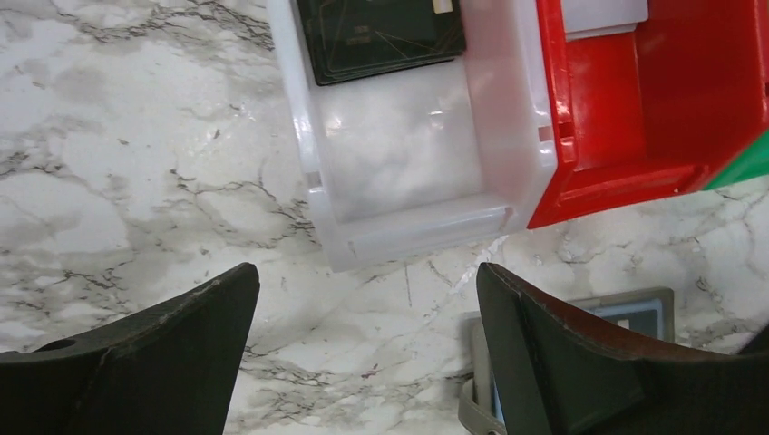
Still short of the white bin at (425, 140) after the jaws advance 20cm straight ahead? Reply YES or NO.

NO.

The white bin at (425, 140), relative to the gripper: left side or right side?

right

